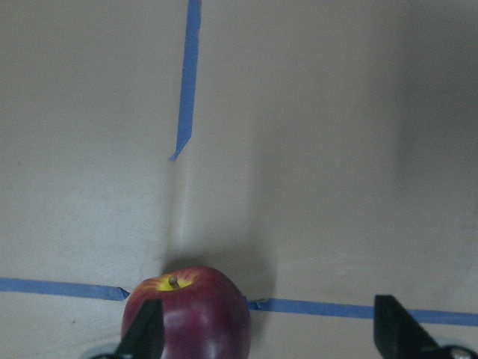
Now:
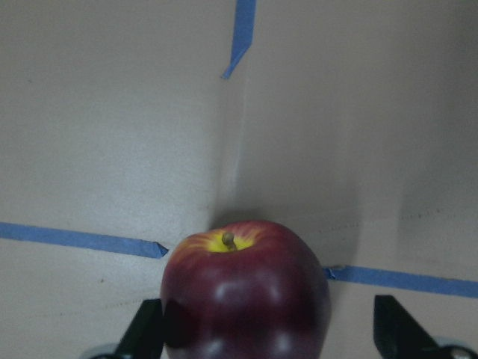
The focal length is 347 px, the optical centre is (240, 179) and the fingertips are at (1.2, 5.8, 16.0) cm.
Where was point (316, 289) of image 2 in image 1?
[236, 316]
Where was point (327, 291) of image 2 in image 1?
[248, 317]
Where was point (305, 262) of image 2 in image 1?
[227, 296]
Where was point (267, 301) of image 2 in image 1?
[198, 326]
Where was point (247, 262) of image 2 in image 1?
[184, 297]
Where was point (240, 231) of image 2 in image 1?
[184, 275]
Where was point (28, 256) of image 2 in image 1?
[9, 304]
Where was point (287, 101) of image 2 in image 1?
[219, 177]
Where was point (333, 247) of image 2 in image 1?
[258, 284]
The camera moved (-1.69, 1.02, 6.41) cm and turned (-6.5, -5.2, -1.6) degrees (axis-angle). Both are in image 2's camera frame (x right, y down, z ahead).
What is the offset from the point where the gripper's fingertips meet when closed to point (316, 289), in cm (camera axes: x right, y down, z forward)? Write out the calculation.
Same point in image 1: (236, 316)
Lens distortion: small
Without the rotation = (236, 316) rotated by (6.5, 5.2, 1.6) degrees = (264, 273)
Shift in x = 264 - 316 = -52 px
Pixels from centre = 264 - 240 = 24 px
Depth = (focal length * move right - pixels from centre * move ahead) / shift = (347 * (-1.69) - 24 * 6.41) / (-52) = (-586.43 - 153.84) / (-52) = -740.27 / (-52) = 14.2 cm
Right of the camera = (x - centre x) * depth / focal length = (316 - 240) * 14.2 / 347 = 3.1 cm
Down from the camera = (y - centre y) * depth / focal length = (289 - 179) * 14.2 / 347 = 4.5 cm
Offset = (right, down, depth) - fingertips = (3.1, 4.5, 14.2) - (1.2, 5.8, 16.0) = (1.9, -1.3, -1.8) cm
If I closed now, would that point be between the fingertips? maybe
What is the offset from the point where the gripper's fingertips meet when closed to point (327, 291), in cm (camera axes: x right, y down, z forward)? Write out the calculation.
Same point in image 1: (248, 317)
Lens distortion: small
Without the rotation = (248, 317) rotated by (6.5, 5.2, 1.6) degrees = (276, 274)
Shift in x = 276 - 327 = -51 px
Pixels from centre = 276 - 240 = 36 px
Depth = (focal length * move right - pixels from centre * move ahead) / shift = (347 * (-1.69) - 36 * 6.41) / (-51) = (-586.43 - 230.76) / (-51) = -817.19 / (-51) = 16.0 cm
Right of the camera = (x - centre x) * depth / focal length = (327 - 240) * 16.0 / 347 = 4.0 cm
Down from the camera = (y - centre y) * depth / focal length = (291 - 179) * 16.0 / 347 = 5.2 cm
Offset = (right, down, depth) - fingertips = (4.0, 5.2, 16.0) - (1.2, 5.8, 16.0) = (2.8, -0.6, 0.0) cm
If I closed now, would that point be between the fingertips? maybe
